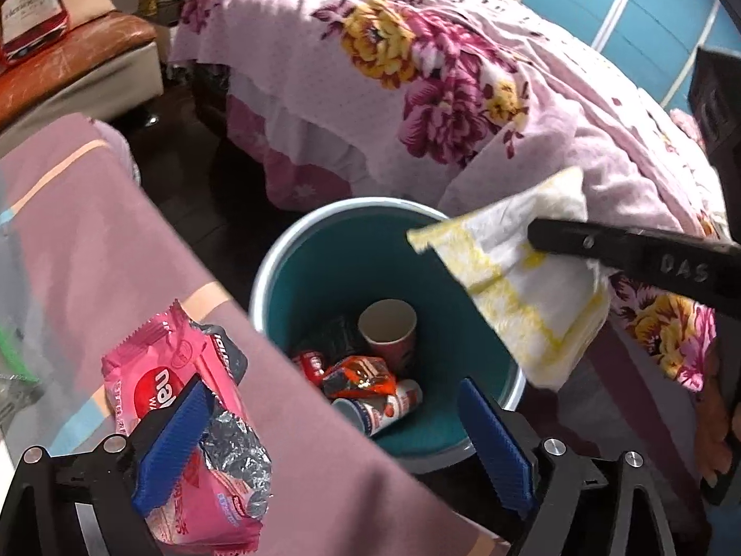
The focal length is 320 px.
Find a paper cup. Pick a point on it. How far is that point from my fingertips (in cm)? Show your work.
Where the fingertips would meet: at (332, 376), depth ≈ 13.1 cm
Paper cup: at (390, 327), depth ≈ 38.8 cm
Forward = object depth - fingertip depth = 38.8 - 13.1 = 25.7 cm
Right of the fingertips ≈ 6.9 cm
Down from the fingertips ≈ 0.7 cm
Distance = sqrt(forward^2 + right^2 + down^2) = sqrt(25.7^2 + 6.9^2 + 0.7^2) = 26.6 cm
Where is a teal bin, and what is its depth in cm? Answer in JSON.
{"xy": [342, 266], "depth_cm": 35.1}
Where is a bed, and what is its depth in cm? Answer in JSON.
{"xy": [448, 82], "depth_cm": 25.6}
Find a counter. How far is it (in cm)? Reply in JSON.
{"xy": [79, 224], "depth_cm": 17.5}
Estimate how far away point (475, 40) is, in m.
0.259
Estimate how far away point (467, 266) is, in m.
0.162
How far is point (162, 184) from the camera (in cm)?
85.0
